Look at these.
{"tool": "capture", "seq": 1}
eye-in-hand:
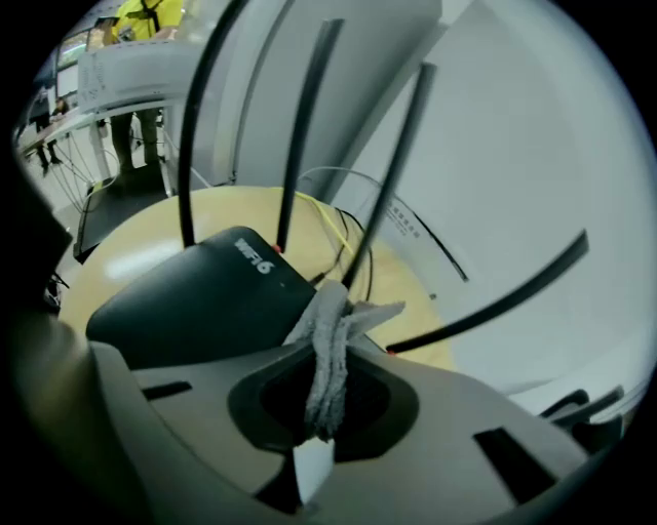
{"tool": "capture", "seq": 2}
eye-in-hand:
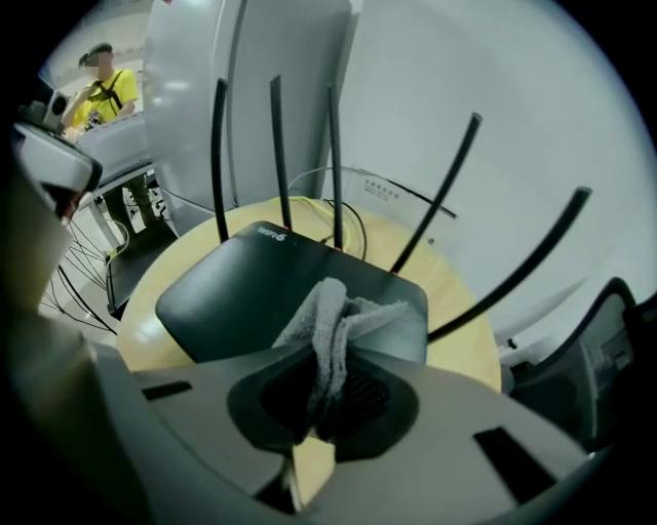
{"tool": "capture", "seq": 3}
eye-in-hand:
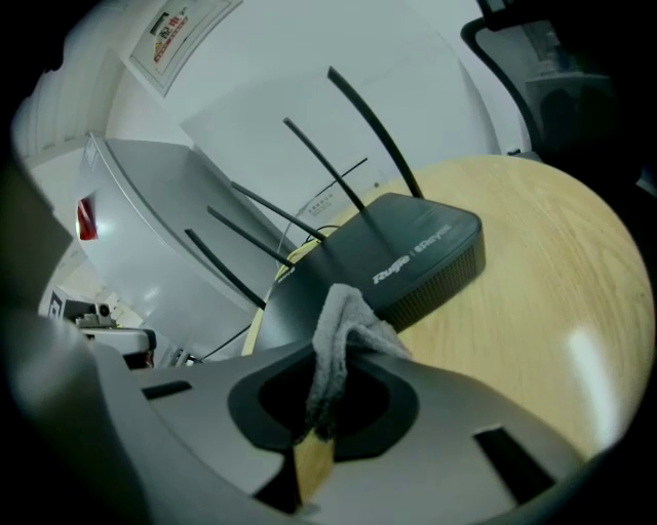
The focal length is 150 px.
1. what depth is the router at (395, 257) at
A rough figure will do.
5 inches.
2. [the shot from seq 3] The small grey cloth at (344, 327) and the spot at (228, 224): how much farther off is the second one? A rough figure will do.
6 inches.
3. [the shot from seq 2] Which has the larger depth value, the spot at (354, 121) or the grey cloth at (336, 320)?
The spot at (354, 121).
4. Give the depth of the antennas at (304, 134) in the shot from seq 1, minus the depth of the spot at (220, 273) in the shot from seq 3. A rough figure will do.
-12 inches.
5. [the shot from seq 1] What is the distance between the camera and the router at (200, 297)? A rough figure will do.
4 inches.
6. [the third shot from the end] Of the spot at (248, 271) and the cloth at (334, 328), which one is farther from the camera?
The spot at (248, 271).
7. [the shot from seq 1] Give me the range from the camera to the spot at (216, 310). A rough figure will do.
4 inches.
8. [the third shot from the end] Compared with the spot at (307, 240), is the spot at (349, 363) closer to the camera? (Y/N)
Y.
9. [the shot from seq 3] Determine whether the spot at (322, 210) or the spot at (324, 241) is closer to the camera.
The spot at (324, 241).
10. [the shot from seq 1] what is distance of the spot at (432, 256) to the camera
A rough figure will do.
12 inches.
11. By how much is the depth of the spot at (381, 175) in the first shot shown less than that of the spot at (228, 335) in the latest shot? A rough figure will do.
3 inches.
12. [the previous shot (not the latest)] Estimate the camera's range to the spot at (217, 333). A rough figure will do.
4 inches.
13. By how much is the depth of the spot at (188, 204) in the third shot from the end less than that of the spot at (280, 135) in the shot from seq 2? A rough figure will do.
2 inches.
